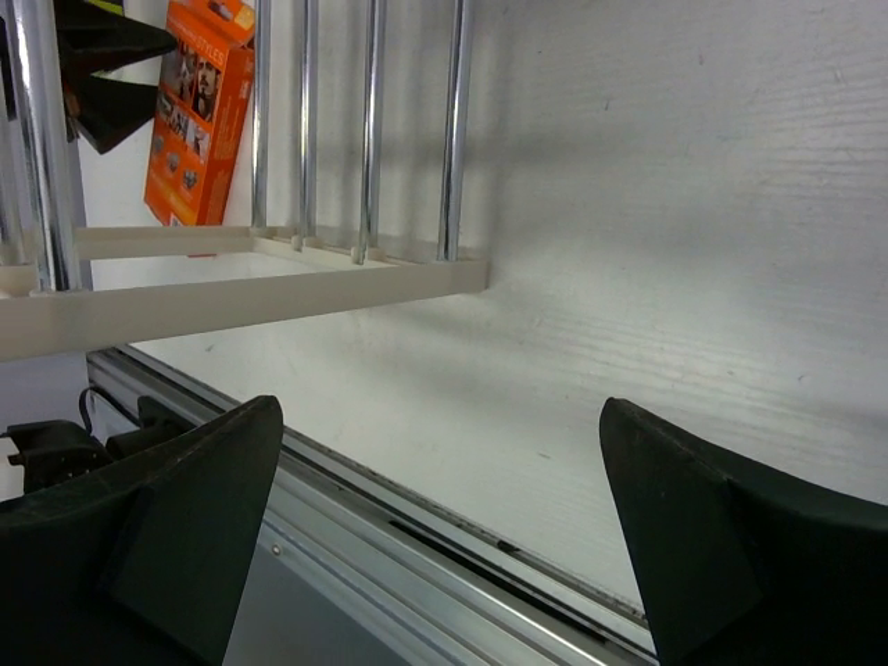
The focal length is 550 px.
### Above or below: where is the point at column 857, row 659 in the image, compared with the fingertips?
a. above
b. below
b.

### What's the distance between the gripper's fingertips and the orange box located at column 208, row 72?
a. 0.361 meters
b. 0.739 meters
a.

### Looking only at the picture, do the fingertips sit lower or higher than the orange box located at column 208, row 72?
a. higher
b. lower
b.

